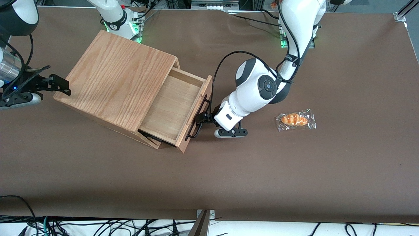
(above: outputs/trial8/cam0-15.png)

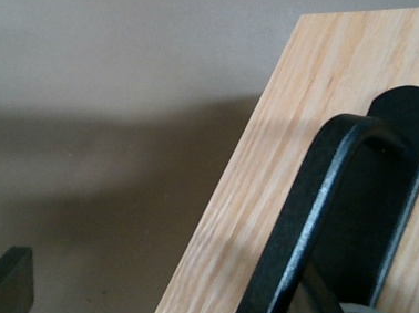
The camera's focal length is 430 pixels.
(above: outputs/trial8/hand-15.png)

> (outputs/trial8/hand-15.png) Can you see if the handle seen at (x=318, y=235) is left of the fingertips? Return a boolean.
false
